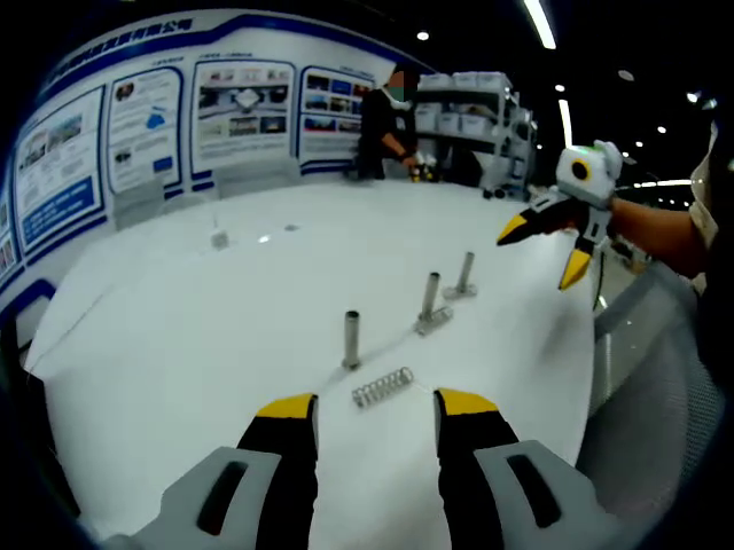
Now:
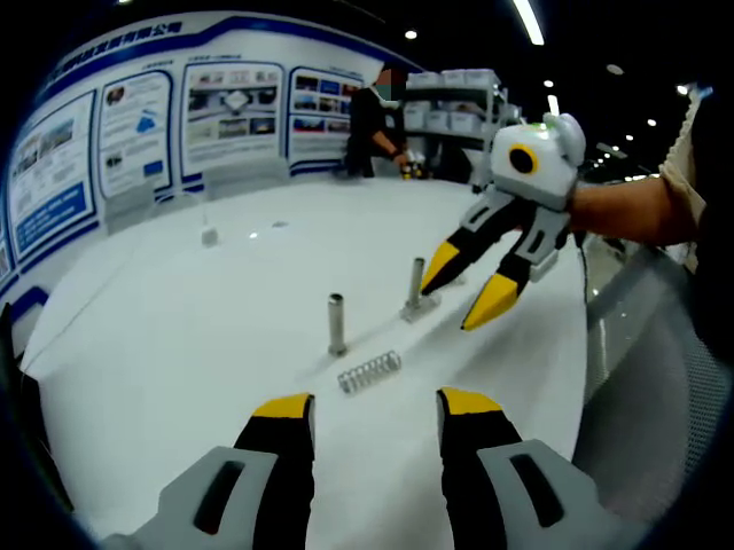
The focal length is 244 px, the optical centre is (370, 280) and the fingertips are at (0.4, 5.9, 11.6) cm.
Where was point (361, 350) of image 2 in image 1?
[375, 364]
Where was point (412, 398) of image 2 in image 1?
[422, 410]
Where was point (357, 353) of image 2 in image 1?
[370, 367]
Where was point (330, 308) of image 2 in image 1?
[346, 324]
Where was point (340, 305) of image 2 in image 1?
[356, 321]
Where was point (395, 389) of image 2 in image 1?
[407, 403]
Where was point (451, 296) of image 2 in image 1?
[462, 309]
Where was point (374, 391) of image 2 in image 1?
[387, 405]
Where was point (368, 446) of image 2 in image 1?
[379, 459]
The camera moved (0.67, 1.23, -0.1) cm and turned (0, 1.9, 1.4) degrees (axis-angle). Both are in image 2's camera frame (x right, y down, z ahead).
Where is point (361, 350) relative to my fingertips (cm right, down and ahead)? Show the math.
Same point in image 1: (375, 364)
Lens distortion: too large to triangulate
Estimated depth ~ 21.0 cm
Right of the camera ~ -0.8 cm
Down from the camera ~ 6.2 cm
From the fingertips = (right, down, depth) - fingertips = (-0.8, 6.2, 21.0) - (0.4, 5.9, 11.6) = (-1.2, 0.3, 9.4) cm
Between the fingers? no
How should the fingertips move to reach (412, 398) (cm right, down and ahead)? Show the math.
Same point in image 1: (422, 410)
Lens distortion: too large to triangulate
Estimated depth ~ 16.7 cm
Right of the camera ~ 3.1 cm
Down from the camera ~ 8.9 cm
From the fingertips = (right, down, depth) - fingertips = (3.1, 8.9, 16.7) - (0.4, 5.9, 11.6) = (2.7, 3.0, 5.1) cm
Between the fingers? no
